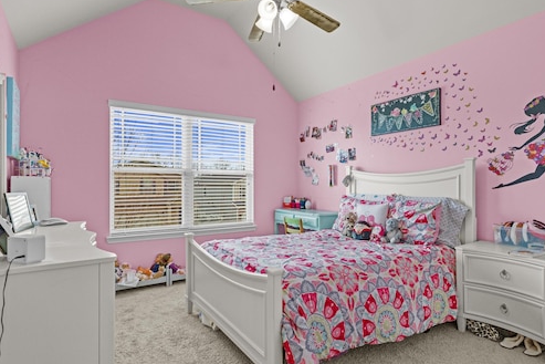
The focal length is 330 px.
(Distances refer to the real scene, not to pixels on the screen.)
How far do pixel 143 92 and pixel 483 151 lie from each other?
3533 mm

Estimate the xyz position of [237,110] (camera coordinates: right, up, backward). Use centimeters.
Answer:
(-48, 97, -442)

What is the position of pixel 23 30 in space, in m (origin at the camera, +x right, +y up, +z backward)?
(-2.10, 1.28, -2.78)

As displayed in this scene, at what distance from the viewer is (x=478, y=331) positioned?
2.47 meters

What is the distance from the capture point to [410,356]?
2.18m

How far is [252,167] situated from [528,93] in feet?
10.2

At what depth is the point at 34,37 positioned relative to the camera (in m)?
3.02

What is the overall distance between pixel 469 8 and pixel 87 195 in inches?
158

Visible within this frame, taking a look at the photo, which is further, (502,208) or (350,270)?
(502,208)

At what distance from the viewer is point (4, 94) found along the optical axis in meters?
2.06

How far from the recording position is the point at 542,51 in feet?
8.14

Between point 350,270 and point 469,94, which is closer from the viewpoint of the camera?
point 350,270

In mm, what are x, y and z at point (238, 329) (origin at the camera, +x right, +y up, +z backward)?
(-218, -942, -2080)

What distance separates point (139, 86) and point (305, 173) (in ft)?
8.11

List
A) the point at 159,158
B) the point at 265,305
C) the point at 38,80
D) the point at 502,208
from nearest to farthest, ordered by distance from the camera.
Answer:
1. the point at 265,305
2. the point at 502,208
3. the point at 38,80
4. the point at 159,158

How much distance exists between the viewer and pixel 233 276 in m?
2.08

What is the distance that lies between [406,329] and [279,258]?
1.00m

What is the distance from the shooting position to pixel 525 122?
2.56m

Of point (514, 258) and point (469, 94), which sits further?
point (469, 94)

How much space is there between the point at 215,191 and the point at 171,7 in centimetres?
230

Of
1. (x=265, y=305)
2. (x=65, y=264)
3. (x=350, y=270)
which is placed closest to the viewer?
(x=65, y=264)

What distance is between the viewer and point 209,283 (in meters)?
2.50

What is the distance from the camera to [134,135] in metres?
3.75
